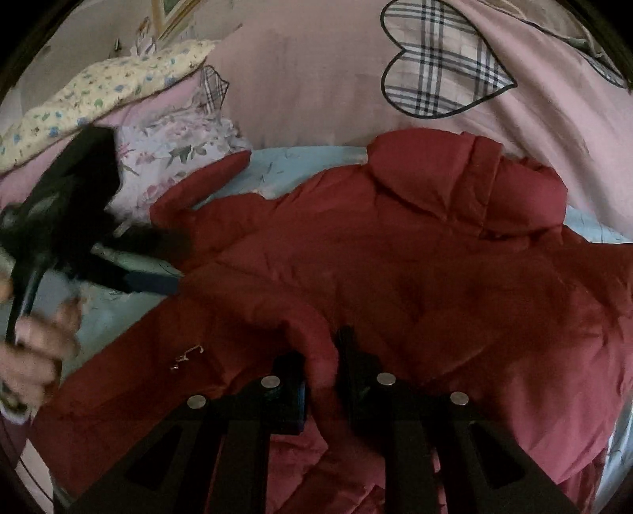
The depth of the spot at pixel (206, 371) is 6.1 inches.
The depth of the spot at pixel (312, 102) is 13.8 inches.
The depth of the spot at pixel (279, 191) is 14.1 inches.
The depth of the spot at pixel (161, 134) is 16.2 inches.
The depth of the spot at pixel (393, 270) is 7.3 inches.
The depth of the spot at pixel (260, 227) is 9.9 inches.
